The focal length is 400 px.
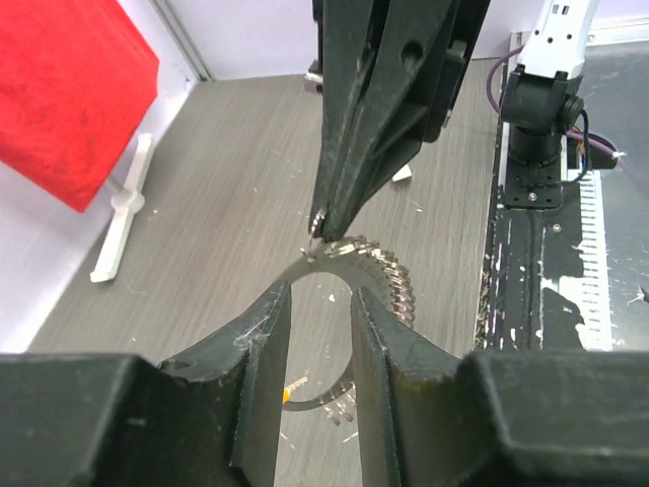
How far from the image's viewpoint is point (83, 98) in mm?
575

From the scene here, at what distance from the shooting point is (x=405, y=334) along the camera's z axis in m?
0.09

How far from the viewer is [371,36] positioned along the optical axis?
5.86 inches

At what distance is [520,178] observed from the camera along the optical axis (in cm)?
55.8

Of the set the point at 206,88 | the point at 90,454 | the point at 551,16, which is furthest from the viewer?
the point at 206,88

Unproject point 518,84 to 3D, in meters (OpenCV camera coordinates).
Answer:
(0.232, -0.192, 0.471)

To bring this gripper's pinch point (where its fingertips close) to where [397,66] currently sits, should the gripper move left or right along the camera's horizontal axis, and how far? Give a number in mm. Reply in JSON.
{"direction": "right", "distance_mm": 29}

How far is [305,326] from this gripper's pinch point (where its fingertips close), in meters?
0.40

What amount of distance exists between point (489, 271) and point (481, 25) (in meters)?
0.39

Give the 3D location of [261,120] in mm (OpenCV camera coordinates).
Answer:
(-132, -258, 820)

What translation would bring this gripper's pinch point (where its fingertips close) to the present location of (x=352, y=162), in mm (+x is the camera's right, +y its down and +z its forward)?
(13, -50, 8)

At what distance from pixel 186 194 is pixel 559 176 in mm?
628

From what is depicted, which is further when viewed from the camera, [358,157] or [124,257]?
[124,257]

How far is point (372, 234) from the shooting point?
588mm

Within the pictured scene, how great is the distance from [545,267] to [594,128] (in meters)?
0.25

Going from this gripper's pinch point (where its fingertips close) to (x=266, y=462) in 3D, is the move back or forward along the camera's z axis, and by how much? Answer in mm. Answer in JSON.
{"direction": "back", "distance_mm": 58}

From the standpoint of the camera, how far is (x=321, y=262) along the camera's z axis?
0.551 ft

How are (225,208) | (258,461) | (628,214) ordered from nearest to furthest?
(258,461) < (628,214) < (225,208)

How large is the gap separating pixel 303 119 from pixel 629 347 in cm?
62.8

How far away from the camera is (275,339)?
0.10 metres

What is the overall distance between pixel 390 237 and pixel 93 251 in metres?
0.56

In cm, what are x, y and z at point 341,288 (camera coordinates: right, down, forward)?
(2.3, 6.1, 55.7)

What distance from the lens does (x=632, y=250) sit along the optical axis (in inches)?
18.45

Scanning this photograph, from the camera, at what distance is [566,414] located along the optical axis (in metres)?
0.03

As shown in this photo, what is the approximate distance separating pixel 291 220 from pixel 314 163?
12.4 cm

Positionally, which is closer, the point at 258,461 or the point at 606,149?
the point at 258,461

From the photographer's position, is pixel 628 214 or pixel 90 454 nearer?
pixel 90 454
